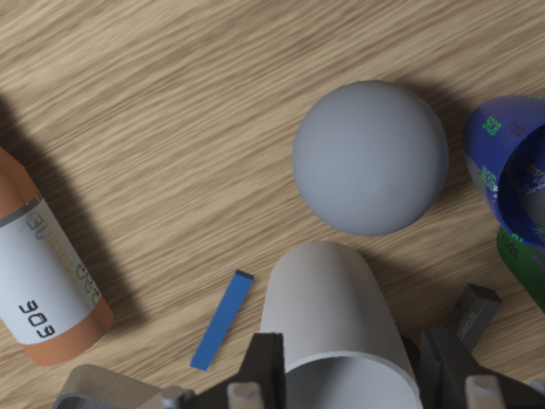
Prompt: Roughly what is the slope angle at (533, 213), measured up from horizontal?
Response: 83°.

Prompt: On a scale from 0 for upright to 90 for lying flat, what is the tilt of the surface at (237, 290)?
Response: 89°.

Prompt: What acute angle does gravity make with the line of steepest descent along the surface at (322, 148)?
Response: 40°.

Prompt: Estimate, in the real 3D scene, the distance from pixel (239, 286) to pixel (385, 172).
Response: 0.125 m.

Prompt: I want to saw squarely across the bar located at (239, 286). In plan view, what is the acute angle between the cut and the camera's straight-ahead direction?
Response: 66°.

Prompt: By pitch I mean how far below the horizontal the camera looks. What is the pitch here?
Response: 65°.

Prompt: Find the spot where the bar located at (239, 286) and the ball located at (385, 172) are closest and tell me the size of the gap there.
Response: 0.068 m.

